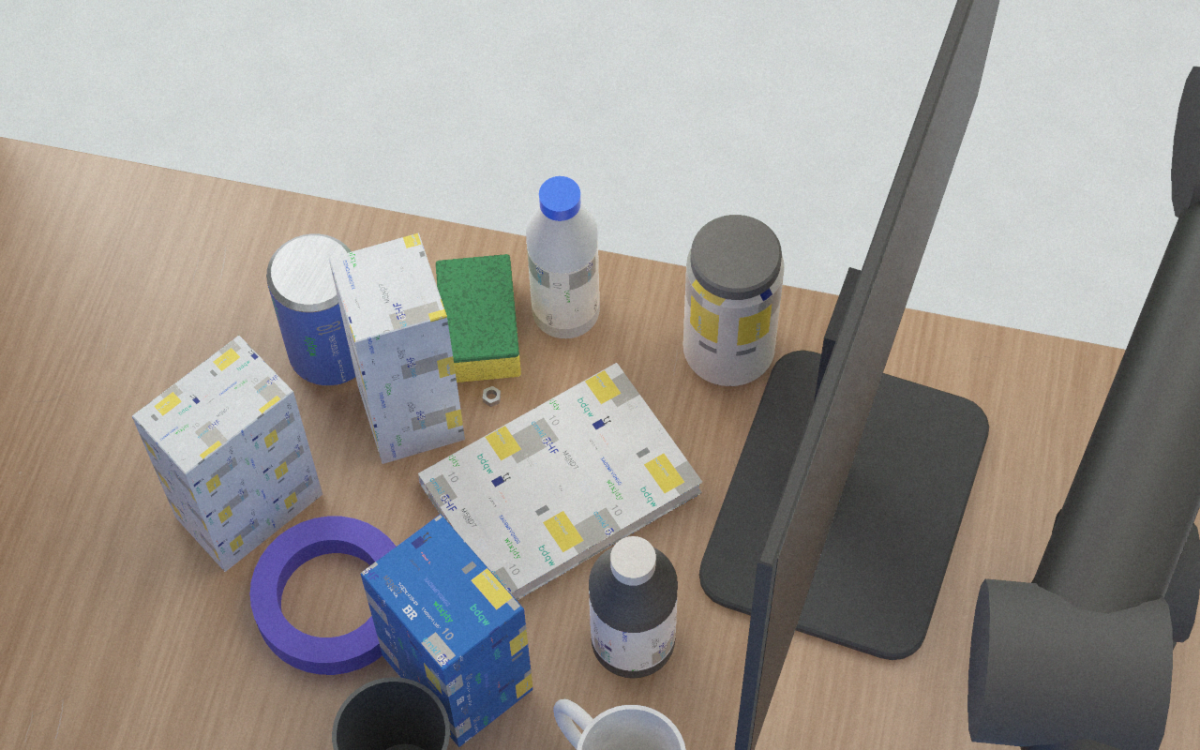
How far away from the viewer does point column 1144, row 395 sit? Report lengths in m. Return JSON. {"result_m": 1.14}
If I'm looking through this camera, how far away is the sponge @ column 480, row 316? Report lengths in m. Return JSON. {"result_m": 1.70}
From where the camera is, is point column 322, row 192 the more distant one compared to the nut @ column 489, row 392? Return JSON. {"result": true}
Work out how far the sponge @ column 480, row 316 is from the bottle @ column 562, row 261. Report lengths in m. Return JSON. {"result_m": 0.10}
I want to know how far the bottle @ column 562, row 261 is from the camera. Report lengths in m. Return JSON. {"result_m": 1.63}
